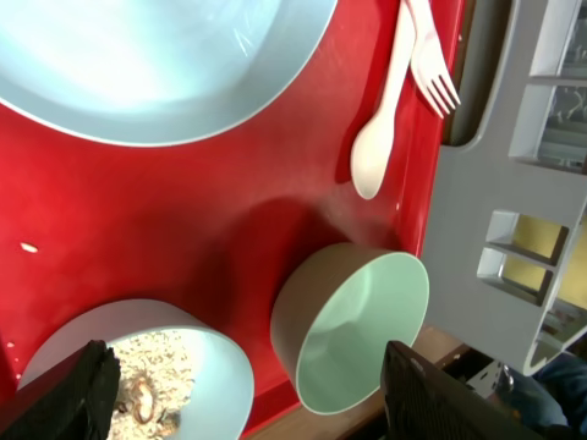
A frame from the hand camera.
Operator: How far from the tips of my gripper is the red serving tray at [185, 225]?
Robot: 0.121 m.
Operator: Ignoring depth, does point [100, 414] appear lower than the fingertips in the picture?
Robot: Yes.
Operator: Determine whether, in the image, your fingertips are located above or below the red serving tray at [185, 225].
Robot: Below.
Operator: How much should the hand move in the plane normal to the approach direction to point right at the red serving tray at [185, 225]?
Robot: Left: 0.033 m, down: 0.021 m.
